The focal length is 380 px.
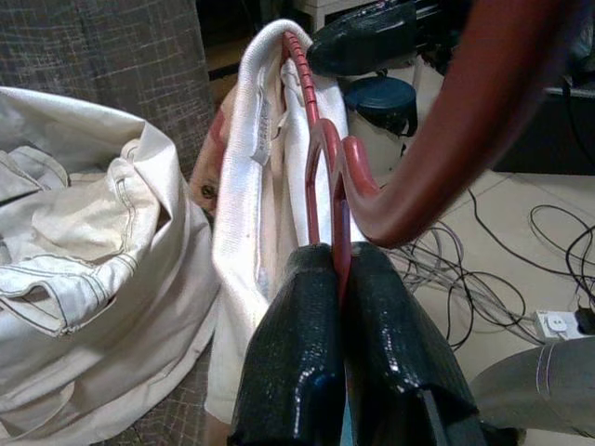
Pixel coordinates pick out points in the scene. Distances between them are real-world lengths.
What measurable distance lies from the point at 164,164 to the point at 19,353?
0.744 ft

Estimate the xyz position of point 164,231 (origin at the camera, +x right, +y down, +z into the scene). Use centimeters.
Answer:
(-13.5, 0.7, 37.3)

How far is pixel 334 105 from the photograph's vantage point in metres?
0.217

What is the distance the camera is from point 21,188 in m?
0.474

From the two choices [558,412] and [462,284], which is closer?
[558,412]

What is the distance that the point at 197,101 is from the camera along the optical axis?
1.969ft

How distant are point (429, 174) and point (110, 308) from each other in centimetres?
38.9

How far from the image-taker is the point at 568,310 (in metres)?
1.065

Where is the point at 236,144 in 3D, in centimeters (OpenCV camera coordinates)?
(-3.3, -4.2, 19.7)

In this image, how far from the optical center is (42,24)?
0.564m

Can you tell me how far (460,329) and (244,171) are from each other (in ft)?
3.351

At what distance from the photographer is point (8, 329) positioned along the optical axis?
12.06 inches

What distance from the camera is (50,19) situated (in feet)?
1.842

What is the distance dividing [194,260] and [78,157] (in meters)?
0.216

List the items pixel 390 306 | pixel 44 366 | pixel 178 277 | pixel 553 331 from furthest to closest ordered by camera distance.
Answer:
1. pixel 553 331
2. pixel 178 277
3. pixel 44 366
4. pixel 390 306

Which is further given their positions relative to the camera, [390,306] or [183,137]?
[183,137]

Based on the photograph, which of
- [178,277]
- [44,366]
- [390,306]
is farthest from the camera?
[178,277]

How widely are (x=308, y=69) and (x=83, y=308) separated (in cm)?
24.4

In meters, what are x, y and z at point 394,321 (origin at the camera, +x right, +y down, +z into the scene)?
(0.016, 0.016, 0.062)

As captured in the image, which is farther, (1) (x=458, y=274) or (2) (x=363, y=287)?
(1) (x=458, y=274)

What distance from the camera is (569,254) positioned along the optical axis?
1.197 metres

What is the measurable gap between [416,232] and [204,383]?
562 mm

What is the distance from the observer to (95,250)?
39.6 centimetres
